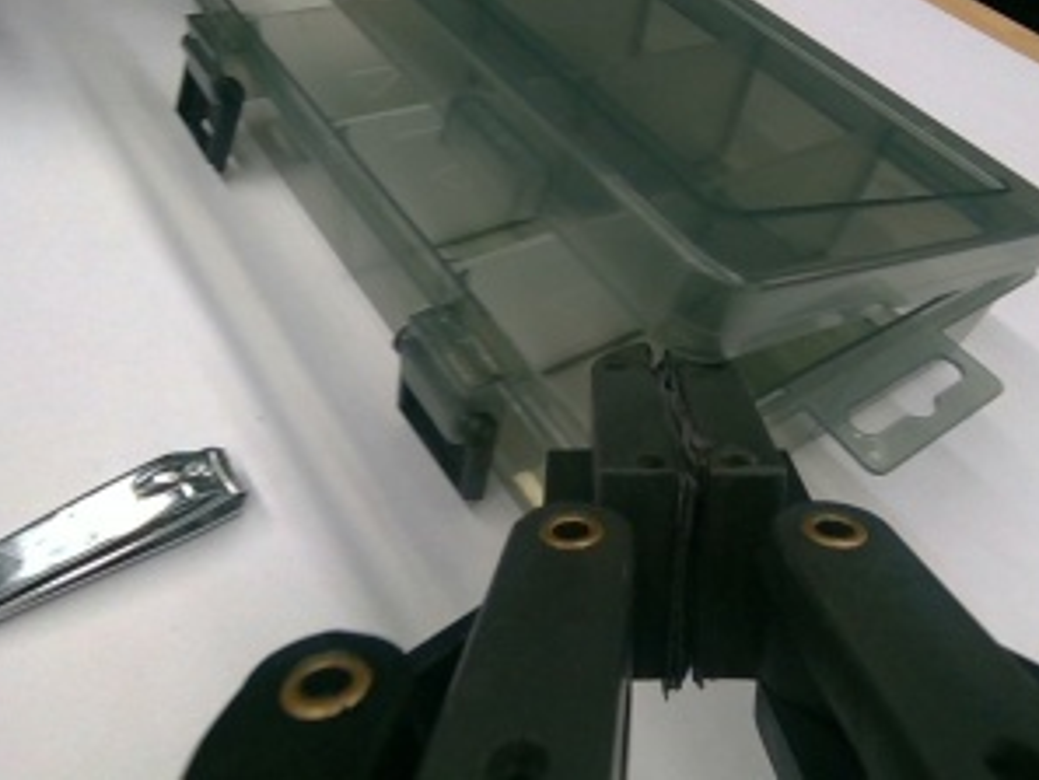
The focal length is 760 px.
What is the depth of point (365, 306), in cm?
18.0
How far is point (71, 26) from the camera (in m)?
0.236
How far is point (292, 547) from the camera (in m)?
0.138
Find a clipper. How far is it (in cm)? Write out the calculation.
Pixel: (43, 554)
Opposite edges: (25, 531), (56, 593)
Size in pixels = sqrt((56 - 25)**2 + (593 - 531)**2) = 69 px
Actual size ~ 1.2 cm
Distance from the camera = focal length * actual size / size in pixels = 760 * 1.2 / 69 = 13.2 cm
